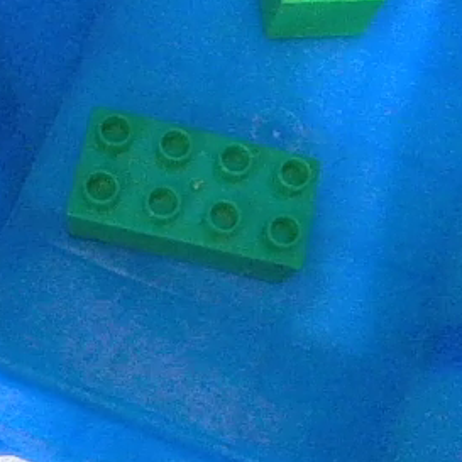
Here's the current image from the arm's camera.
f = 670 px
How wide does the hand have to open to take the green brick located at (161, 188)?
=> Somewhere near 3.5 cm.
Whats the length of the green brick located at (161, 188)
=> I'd put the green brick located at (161, 188) at 6.4 cm.
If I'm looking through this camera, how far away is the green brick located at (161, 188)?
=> That's 17.3 cm.
